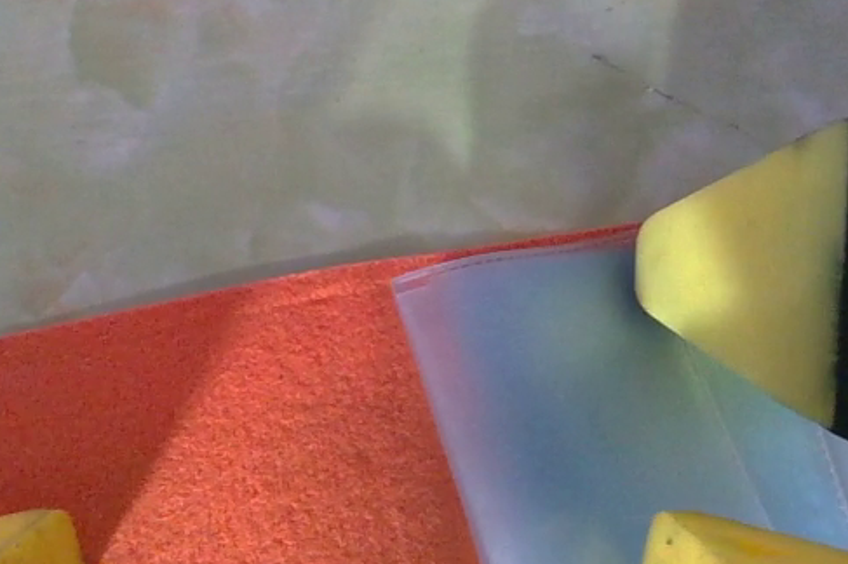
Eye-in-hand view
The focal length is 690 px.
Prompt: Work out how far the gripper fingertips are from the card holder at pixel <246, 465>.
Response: That's about 1.8 cm.

